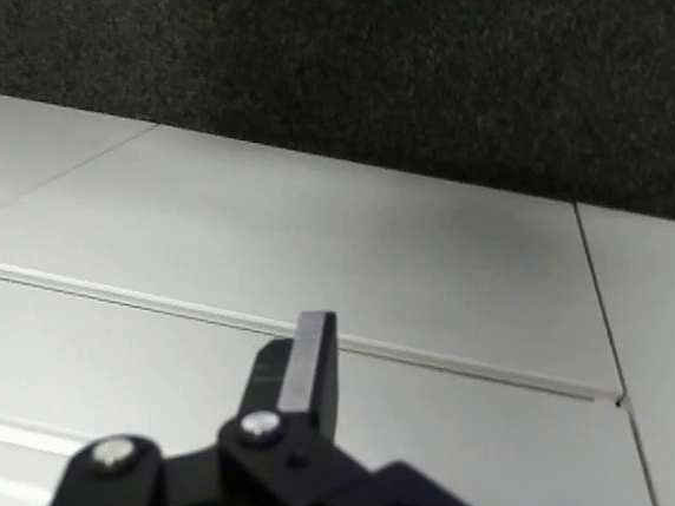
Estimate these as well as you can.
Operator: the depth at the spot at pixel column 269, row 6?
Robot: 123.2 cm
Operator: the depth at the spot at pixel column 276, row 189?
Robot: 109.7 cm
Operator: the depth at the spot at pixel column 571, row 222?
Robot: 113.0 cm
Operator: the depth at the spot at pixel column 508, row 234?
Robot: 103.7 cm
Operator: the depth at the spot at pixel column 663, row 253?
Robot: 104.6 cm
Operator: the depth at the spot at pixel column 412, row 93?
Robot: 123.0 cm
